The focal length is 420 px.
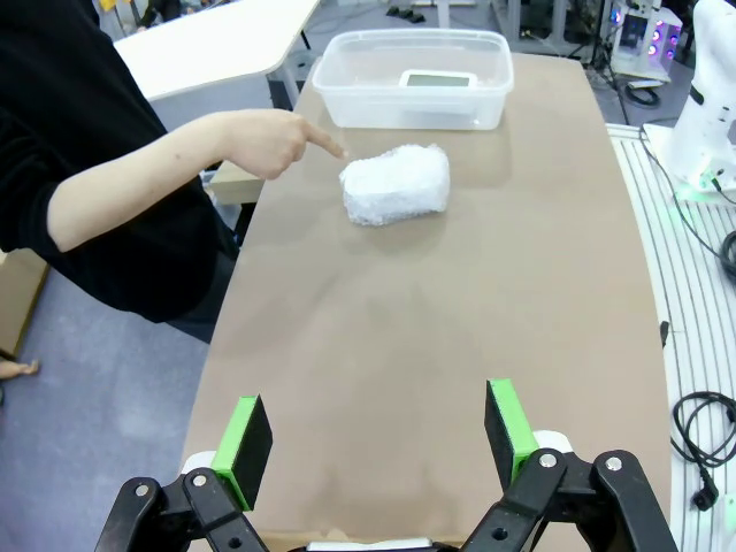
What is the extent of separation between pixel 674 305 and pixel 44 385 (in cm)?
244.9

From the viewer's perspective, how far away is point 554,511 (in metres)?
0.092

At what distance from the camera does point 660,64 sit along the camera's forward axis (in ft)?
6.858

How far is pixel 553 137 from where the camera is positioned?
0.646m

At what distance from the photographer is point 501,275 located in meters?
0.529

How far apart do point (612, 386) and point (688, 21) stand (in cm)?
337.3

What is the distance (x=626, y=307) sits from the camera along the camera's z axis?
0.481m

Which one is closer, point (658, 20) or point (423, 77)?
point (423, 77)

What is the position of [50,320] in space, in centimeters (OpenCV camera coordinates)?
(-175.6, 20.3, 179.7)

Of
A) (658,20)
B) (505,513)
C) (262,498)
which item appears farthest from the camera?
(658,20)

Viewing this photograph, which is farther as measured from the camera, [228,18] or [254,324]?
[228,18]

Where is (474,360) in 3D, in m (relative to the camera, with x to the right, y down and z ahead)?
(0.121, 0.091, 0.479)

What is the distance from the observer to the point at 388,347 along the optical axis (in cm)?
50.1

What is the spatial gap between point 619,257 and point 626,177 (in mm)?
356

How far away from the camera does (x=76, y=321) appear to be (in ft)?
5.779

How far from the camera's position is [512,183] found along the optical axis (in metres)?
0.604

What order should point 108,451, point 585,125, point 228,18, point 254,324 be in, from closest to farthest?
point 254,324
point 585,125
point 228,18
point 108,451

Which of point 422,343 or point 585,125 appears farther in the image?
point 585,125

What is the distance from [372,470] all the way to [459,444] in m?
0.101

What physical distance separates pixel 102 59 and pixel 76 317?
1.822 m

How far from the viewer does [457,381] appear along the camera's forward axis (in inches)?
18.48

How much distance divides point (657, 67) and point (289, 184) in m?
2.807

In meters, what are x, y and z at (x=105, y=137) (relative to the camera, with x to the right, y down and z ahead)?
(-0.366, -0.200, 0.467)
